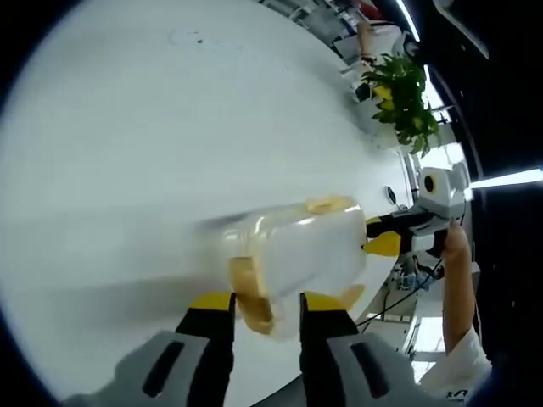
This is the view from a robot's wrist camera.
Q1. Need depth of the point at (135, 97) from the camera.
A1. 125 mm

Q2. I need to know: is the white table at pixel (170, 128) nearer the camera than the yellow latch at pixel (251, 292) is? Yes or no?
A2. no

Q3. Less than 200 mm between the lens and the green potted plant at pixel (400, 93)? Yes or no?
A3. no

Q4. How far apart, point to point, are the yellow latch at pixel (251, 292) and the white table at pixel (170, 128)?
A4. 171 mm

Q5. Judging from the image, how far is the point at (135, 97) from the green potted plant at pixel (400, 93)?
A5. 635 mm

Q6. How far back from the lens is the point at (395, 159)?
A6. 904 mm

